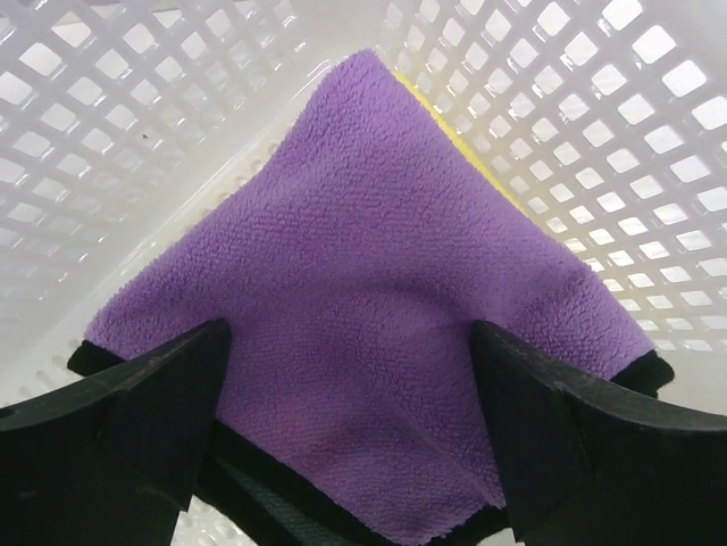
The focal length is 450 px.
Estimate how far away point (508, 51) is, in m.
0.125
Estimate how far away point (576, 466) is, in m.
0.075
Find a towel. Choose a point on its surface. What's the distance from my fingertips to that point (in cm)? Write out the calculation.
Where the fingertips would meet: at (349, 328), depth: about 14.9 cm
Towel: at (352, 266), depth: about 12.7 cm
Forward = object depth - fingertip depth = 12.7 - 14.9 = -2.2 cm
Right of the fingertips: about 0.2 cm
Down from the fingertips: about -2.0 cm
Straight-line distance = sqrt(forward^2 + right^2 + down^2) = sqrt((-2.2)^2 + 0.2^2 + (-2.0)^2) = 3.0 cm
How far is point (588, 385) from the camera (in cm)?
8.7
